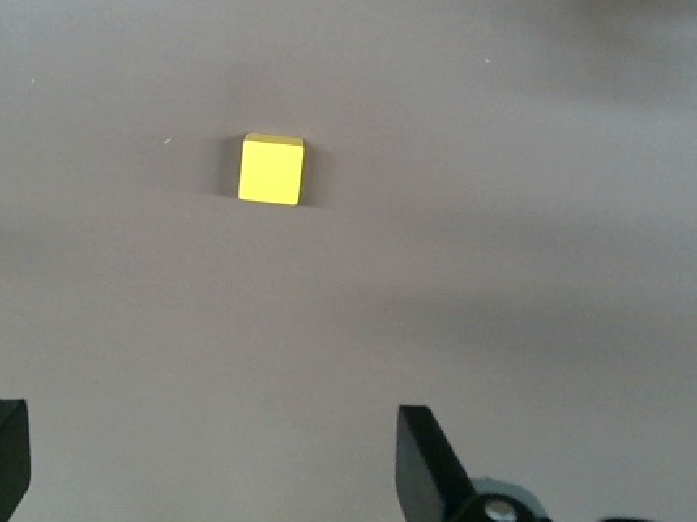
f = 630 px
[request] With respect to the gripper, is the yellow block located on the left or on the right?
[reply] right
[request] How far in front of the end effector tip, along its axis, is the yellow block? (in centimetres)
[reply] 35.6
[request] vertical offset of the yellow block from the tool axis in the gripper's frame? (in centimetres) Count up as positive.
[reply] +4.7
